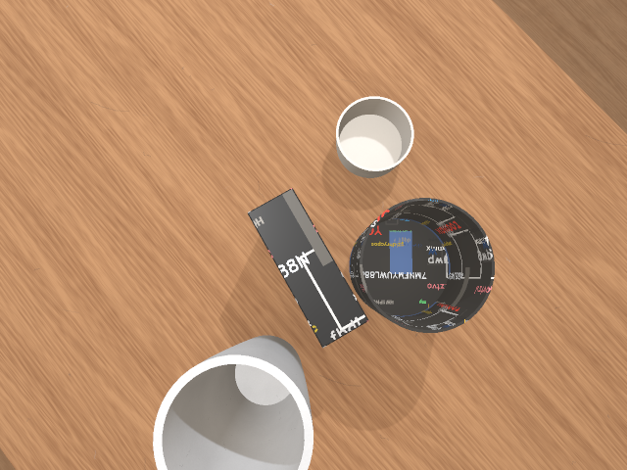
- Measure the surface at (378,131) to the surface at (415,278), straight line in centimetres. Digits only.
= 12.3
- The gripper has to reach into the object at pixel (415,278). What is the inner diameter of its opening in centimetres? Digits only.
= 7.7
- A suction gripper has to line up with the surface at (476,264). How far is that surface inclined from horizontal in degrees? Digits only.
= 90
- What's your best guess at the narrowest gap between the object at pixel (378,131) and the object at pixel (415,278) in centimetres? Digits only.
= 3.3
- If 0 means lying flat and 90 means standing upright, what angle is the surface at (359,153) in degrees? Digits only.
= 0
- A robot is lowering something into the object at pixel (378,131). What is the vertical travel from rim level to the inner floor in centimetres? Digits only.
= 2.4
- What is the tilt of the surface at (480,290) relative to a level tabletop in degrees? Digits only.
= 90
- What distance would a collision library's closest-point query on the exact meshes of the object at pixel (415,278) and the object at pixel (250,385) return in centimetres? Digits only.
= 5.7
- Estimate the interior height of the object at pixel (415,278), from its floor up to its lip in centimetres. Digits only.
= 6.9
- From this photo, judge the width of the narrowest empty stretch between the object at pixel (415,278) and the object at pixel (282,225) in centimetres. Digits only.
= 0.6
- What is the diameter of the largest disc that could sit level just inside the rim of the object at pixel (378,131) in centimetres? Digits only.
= 5.5
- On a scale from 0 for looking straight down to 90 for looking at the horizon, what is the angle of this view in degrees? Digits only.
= 6
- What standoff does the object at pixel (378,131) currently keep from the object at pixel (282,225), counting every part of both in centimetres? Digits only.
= 5.0
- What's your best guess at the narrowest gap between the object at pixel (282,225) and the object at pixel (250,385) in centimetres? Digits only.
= 1.8
